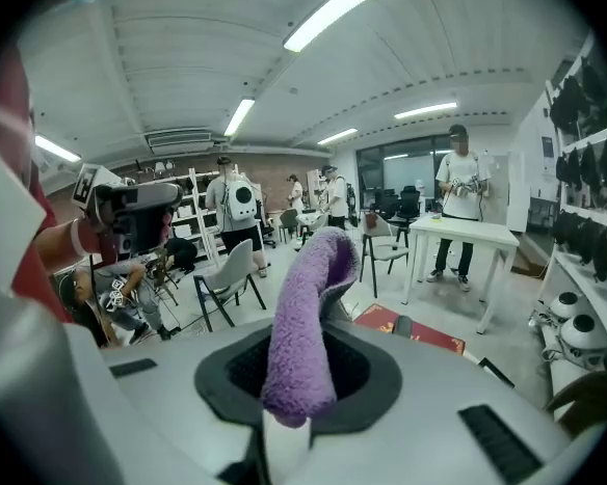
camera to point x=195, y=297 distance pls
1.78 m.
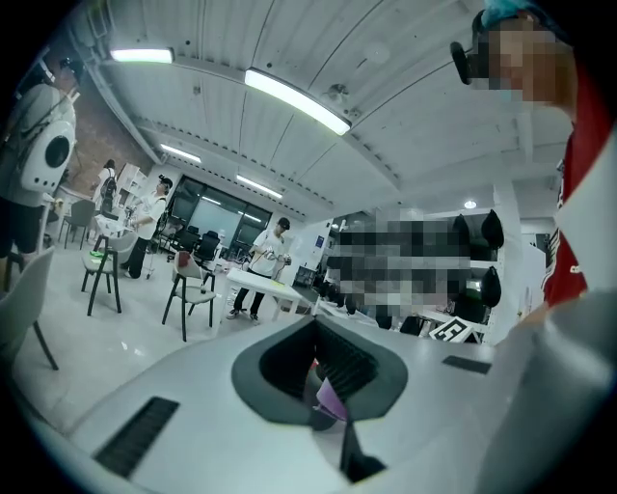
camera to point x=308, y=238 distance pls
5.06 m.
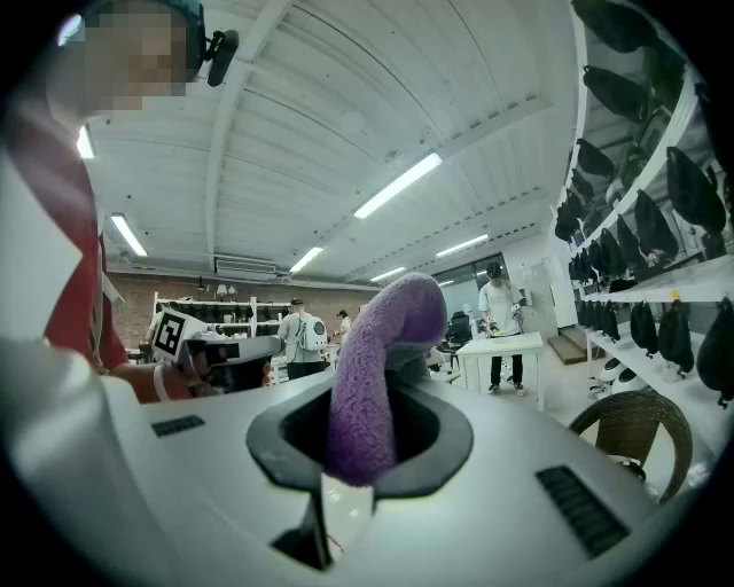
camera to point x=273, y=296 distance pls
4.28 m.
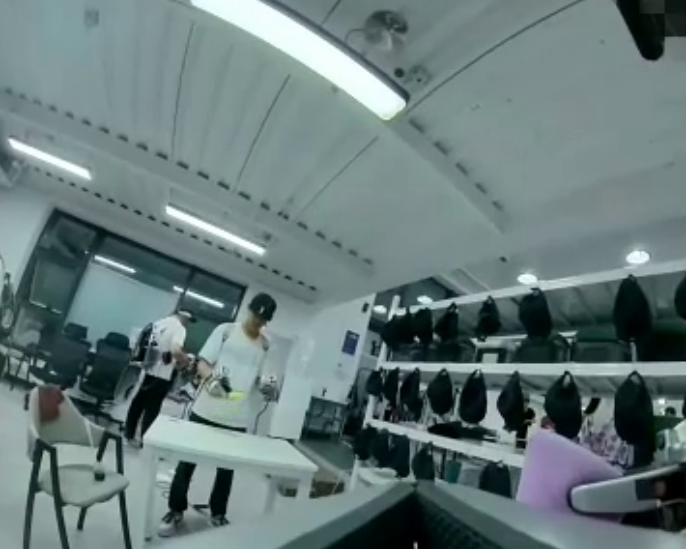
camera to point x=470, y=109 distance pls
1.66 m.
